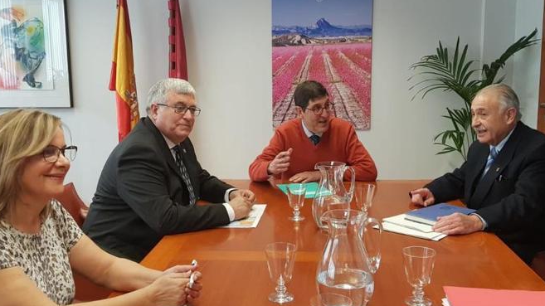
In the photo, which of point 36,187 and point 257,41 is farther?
point 257,41

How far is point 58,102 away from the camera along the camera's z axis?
4691 millimetres

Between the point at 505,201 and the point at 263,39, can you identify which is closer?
the point at 505,201

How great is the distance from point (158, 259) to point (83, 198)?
3.39 m

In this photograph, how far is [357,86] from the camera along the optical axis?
4436 mm

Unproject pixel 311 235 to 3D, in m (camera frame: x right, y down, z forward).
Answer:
(0.14, 0.29, 1.94)

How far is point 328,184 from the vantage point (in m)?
2.09

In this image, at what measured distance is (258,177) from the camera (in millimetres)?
2853

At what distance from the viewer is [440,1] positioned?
4282mm

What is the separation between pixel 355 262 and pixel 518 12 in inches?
143

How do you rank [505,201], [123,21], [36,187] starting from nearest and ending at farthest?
[36,187] < [505,201] < [123,21]

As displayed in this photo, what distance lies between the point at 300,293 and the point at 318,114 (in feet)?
5.62

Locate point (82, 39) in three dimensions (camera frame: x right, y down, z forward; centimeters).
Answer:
(-156, -93, 459)

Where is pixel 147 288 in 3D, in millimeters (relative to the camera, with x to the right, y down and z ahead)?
(-310, 335, 1370)

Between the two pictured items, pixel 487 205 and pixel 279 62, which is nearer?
pixel 487 205

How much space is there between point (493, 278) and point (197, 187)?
4.72 feet

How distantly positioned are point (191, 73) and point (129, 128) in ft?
2.21

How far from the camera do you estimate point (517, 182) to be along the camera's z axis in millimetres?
2253

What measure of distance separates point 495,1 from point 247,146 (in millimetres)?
2260

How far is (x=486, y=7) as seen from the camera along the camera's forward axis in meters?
4.21

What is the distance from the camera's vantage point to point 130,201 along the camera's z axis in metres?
2.11

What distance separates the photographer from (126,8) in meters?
4.35

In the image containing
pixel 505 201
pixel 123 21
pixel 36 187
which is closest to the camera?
pixel 36 187
